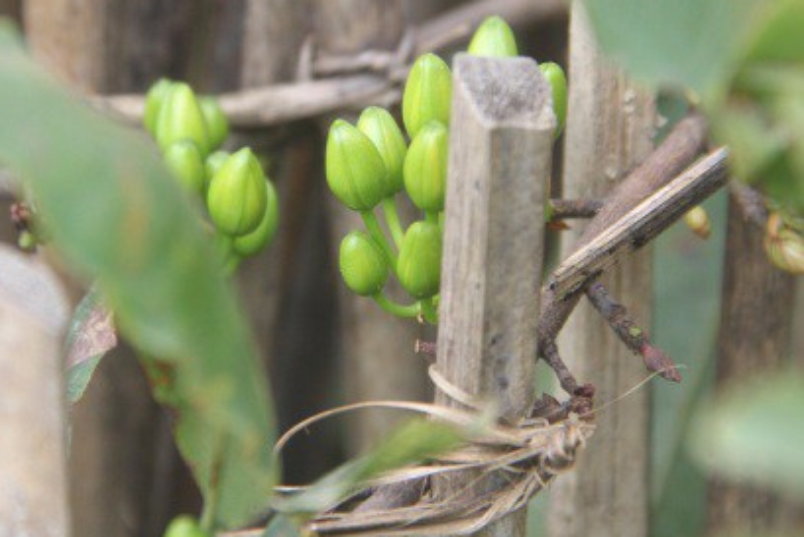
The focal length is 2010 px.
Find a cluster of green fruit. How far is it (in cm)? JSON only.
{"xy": [409, 170], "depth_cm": 43.6}
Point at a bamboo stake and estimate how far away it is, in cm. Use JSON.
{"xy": [358, 28], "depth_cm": 60.7}
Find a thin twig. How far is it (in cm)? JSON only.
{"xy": [368, 65], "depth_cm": 60.4}
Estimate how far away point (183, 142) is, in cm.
50.9
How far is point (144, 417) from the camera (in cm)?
75.7
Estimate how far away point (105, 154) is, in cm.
32.2
